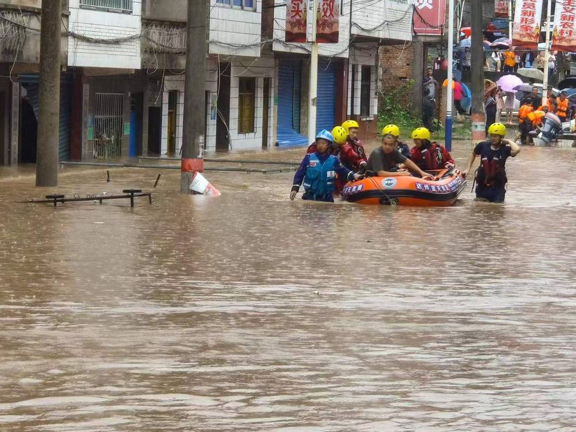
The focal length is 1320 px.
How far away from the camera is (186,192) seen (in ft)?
77.5

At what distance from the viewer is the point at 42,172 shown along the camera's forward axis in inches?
925

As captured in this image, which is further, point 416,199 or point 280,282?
point 416,199

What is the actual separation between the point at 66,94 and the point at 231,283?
20.5m

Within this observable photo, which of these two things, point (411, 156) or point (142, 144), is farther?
point (142, 144)

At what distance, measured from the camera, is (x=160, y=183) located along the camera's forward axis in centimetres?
2646

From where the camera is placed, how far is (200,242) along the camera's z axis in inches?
630

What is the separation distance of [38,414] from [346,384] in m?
1.86

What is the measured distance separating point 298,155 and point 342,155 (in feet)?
52.2

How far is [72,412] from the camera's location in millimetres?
6920

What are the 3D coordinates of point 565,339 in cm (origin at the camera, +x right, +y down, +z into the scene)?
(199, 89, 948)

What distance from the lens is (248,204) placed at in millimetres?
22049

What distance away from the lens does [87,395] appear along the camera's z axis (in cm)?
731

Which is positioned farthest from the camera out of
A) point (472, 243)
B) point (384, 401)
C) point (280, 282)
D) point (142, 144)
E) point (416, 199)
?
point (142, 144)

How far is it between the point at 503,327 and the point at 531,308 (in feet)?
3.69

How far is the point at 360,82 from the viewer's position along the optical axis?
50625mm

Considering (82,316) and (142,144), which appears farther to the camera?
(142,144)

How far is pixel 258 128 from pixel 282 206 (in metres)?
20.8

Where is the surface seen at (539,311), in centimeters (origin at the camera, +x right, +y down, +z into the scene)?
(207, 79, 1092)

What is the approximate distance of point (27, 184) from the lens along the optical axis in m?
24.6

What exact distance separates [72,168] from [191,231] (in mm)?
13017

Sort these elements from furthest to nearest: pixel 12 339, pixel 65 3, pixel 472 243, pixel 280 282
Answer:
pixel 65 3
pixel 472 243
pixel 280 282
pixel 12 339

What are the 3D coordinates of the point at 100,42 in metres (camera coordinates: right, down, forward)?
(-4.20, -3.89, 29.70)
